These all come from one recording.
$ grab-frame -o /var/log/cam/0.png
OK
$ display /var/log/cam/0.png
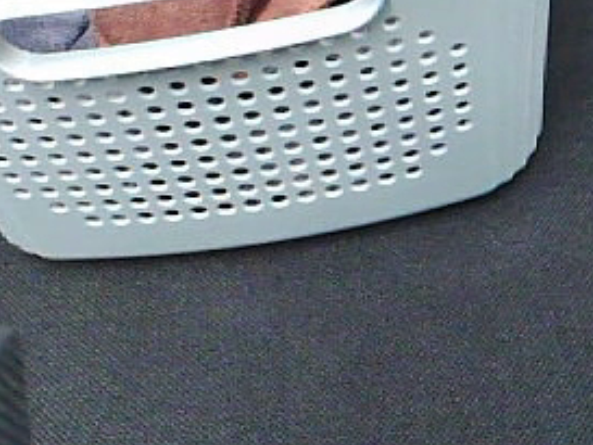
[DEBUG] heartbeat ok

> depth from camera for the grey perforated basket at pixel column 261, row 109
Roughly 355 millimeters
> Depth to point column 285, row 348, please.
Roughly 409 millimeters
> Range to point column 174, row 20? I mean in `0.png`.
Roughly 392 millimeters
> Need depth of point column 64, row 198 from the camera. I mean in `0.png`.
Roughly 397 millimeters
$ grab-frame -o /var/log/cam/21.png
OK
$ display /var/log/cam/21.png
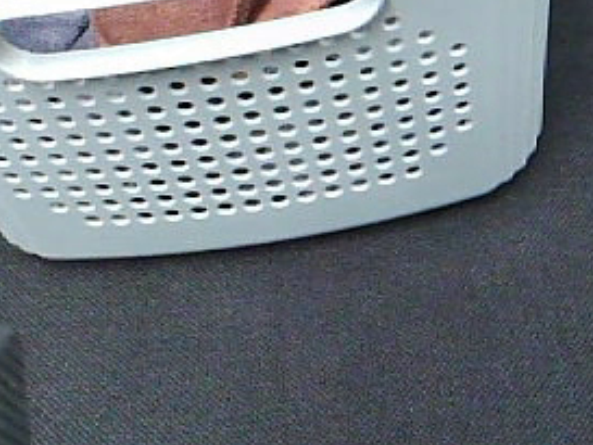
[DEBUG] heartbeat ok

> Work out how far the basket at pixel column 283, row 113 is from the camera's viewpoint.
Roughly 360 millimeters
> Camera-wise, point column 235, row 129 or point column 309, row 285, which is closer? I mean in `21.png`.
Point column 235, row 129
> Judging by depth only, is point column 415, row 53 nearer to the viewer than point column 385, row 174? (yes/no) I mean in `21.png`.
Yes
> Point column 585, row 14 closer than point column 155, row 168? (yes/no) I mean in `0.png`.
No
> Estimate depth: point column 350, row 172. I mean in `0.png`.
Roughly 393 millimeters
